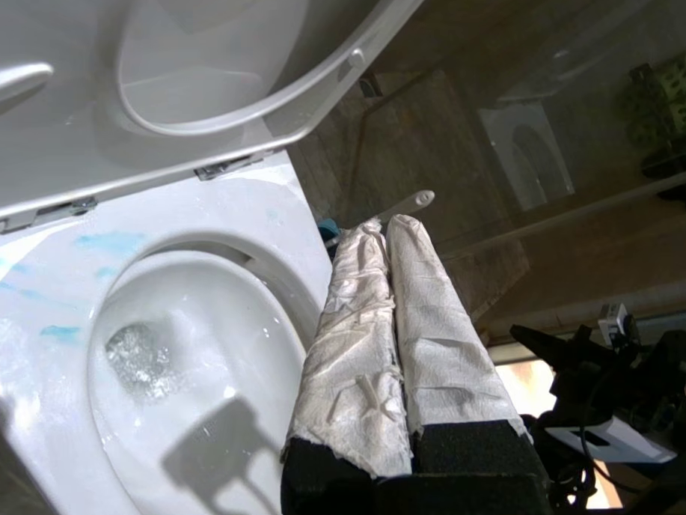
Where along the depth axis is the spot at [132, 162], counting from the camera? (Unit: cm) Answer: Depth: 39.7cm.
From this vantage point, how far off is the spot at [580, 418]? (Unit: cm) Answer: Somewhere near 63.0cm.
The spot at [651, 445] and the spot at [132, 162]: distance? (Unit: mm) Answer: Roughly 656mm.
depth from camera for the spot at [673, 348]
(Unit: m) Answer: 0.560m or so.
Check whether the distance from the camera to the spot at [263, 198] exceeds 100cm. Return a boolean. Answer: false
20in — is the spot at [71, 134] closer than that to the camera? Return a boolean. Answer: true
